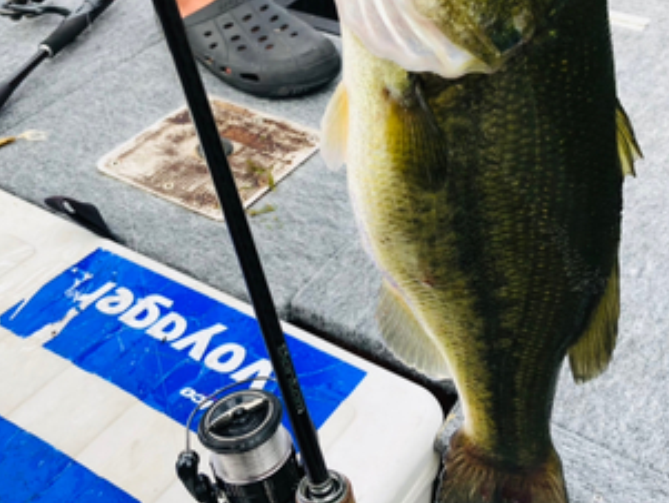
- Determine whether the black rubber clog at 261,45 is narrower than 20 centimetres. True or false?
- true
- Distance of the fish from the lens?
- about 61.6 centimetres
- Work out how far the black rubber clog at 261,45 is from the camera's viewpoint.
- about 128.2 centimetres
